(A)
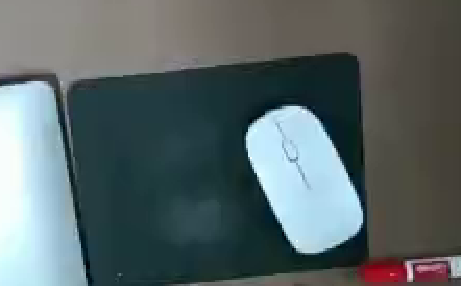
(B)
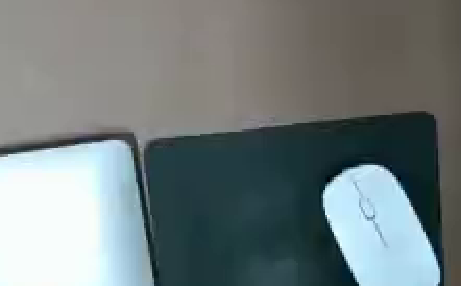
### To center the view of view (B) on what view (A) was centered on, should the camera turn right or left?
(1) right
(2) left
(1) right

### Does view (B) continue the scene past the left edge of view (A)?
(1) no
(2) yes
(2) yes

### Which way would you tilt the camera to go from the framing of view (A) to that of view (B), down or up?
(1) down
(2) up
(2) up

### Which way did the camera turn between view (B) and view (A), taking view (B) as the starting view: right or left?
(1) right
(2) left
(1) right

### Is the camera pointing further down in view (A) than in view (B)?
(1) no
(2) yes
(2) yes

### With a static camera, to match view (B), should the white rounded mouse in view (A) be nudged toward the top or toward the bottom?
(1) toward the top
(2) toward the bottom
(2) toward the bottom

